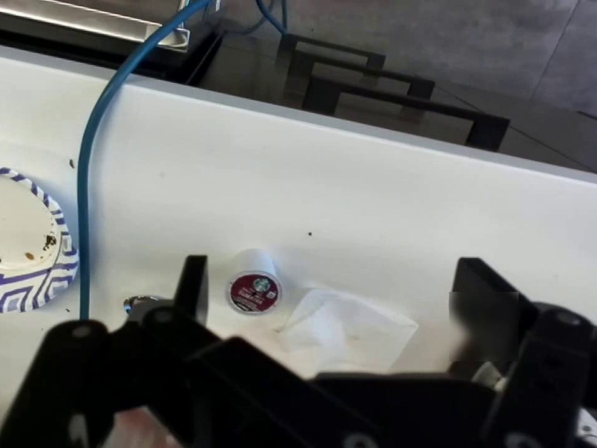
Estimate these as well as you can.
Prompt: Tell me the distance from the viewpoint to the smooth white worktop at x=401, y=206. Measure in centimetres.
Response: The camera is 39.5 centimetres from the smooth white worktop at x=401, y=206.

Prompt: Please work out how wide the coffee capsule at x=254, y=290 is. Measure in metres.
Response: Maybe 0.046 metres.

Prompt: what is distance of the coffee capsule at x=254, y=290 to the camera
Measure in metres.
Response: The depth is 0.386 metres.

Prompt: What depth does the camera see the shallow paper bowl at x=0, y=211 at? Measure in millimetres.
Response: It's roughly 409 millimetres from the lens.

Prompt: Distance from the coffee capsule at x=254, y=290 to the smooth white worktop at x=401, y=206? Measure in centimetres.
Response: I get 14.7 centimetres.

